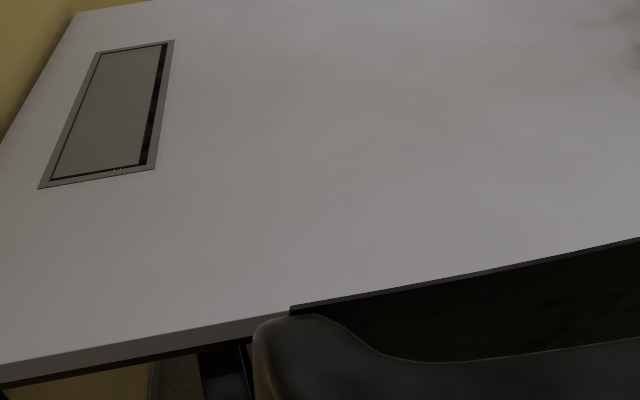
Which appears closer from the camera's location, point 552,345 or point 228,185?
point 552,345

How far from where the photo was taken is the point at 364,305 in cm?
18.5

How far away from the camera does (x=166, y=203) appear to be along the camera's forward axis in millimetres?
601

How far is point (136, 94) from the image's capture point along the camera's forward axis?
0.813m

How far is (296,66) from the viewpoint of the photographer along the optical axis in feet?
2.734

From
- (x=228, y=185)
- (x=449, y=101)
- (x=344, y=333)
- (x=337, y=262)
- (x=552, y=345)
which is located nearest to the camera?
(x=344, y=333)

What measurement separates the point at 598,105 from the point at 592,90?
37 mm

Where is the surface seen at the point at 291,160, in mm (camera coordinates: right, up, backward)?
(-33, 45, -639)

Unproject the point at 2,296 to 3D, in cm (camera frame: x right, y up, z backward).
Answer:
(-29.6, -9.0, -51.7)

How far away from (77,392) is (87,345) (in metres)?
0.490

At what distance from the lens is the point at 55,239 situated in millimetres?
574

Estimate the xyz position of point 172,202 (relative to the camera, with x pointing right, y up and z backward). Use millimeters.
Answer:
(-160, -3, -601)

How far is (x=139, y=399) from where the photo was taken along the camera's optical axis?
1152 mm

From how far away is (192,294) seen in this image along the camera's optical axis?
1.614ft

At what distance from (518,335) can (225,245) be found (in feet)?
1.155

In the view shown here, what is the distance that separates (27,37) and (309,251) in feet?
2.304

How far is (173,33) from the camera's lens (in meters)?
0.997

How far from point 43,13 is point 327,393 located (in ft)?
3.529

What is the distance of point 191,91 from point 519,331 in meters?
0.672

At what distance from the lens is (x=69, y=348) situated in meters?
0.460

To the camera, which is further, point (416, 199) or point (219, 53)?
point (219, 53)

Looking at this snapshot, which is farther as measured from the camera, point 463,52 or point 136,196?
point 463,52

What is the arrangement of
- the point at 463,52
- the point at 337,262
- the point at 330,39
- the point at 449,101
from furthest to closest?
the point at 330,39 > the point at 463,52 > the point at 449,101 > the point at 337,262
